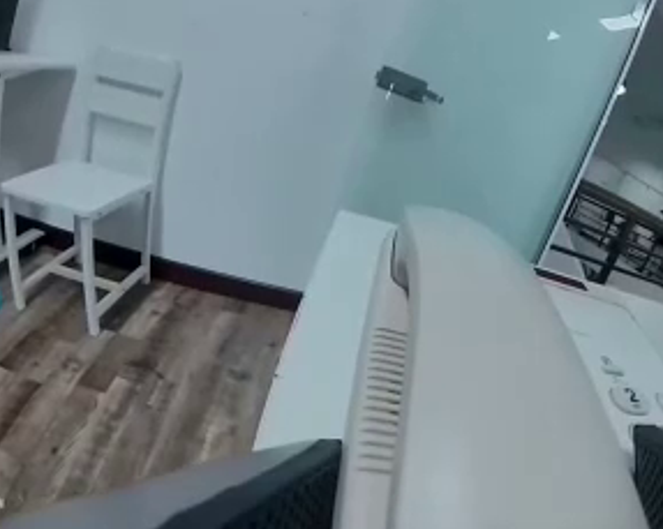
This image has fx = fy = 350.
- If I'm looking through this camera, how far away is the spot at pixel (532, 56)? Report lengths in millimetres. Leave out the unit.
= 1003
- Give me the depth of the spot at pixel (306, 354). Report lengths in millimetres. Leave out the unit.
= 203
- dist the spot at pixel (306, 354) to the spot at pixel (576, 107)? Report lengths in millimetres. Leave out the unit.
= 1422
